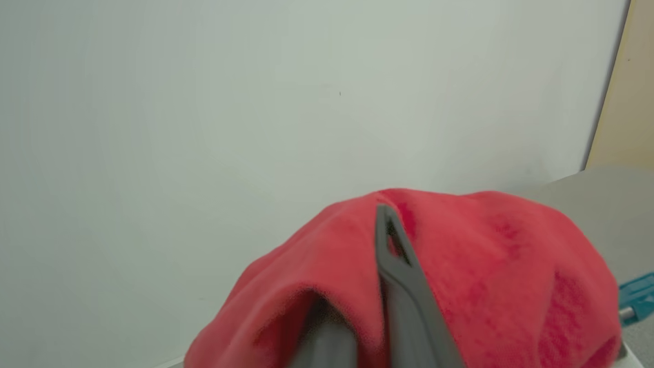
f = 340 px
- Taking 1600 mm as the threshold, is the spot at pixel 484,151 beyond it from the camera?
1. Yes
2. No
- 2
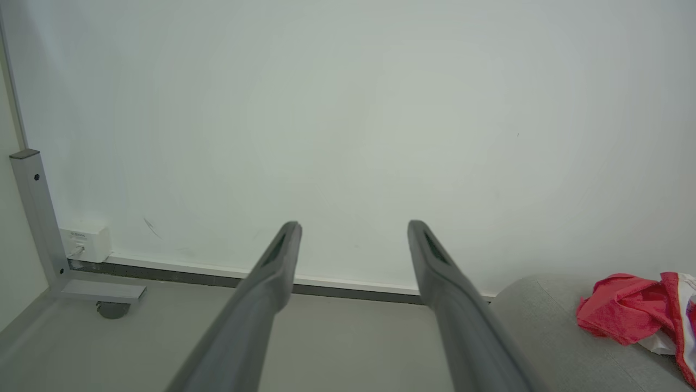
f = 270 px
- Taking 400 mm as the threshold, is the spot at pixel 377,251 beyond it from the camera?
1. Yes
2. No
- 1
